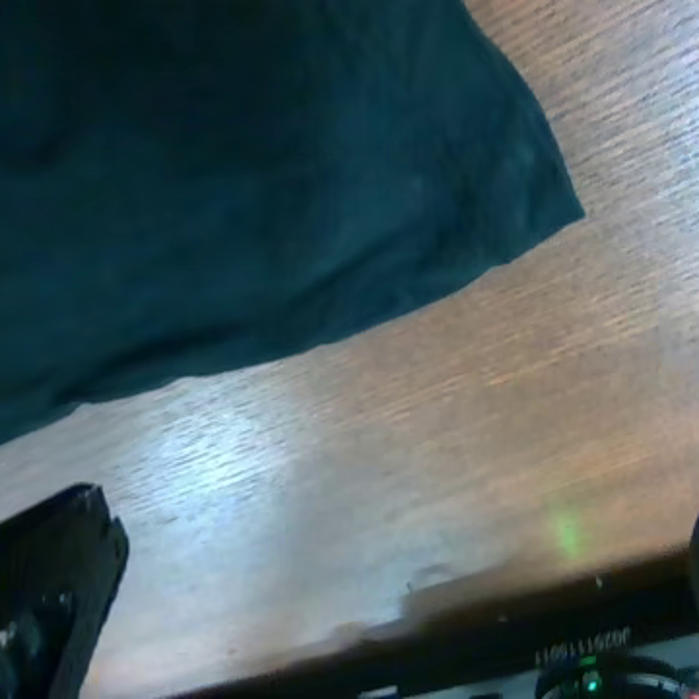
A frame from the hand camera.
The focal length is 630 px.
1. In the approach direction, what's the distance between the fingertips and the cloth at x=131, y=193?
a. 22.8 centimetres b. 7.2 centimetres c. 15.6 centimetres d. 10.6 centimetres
d
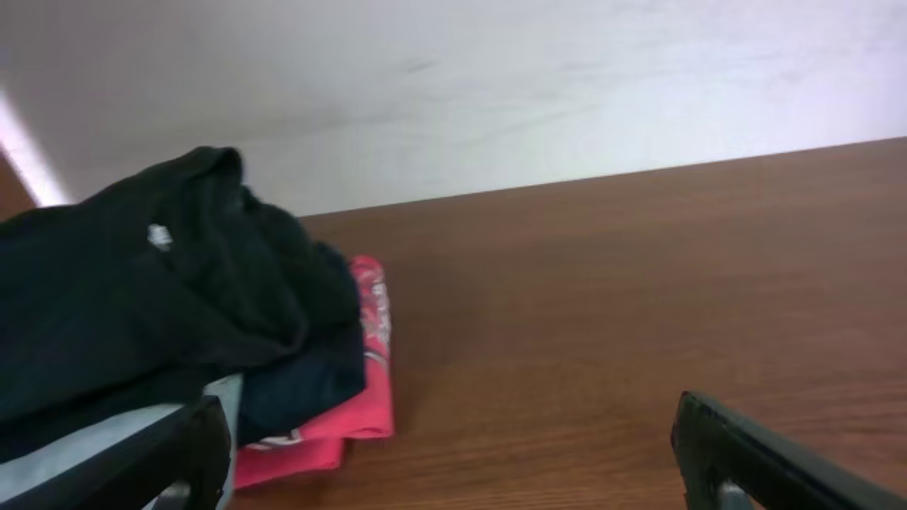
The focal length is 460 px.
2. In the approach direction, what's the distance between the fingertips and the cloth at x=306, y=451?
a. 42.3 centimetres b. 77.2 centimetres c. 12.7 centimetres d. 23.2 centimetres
c
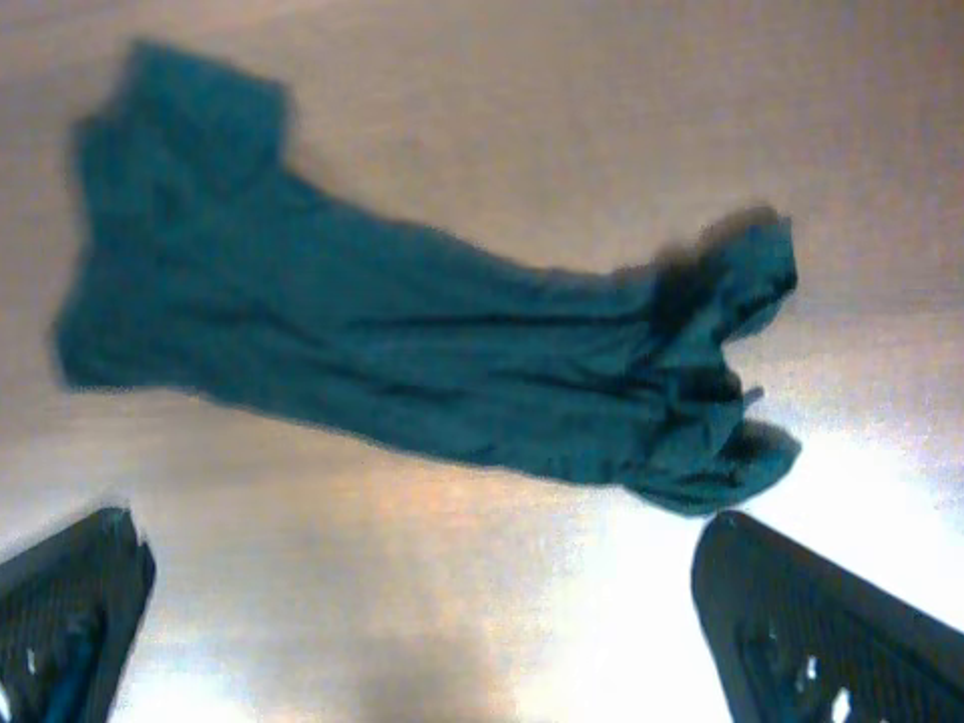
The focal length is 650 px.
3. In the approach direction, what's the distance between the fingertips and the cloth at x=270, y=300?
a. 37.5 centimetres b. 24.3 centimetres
a
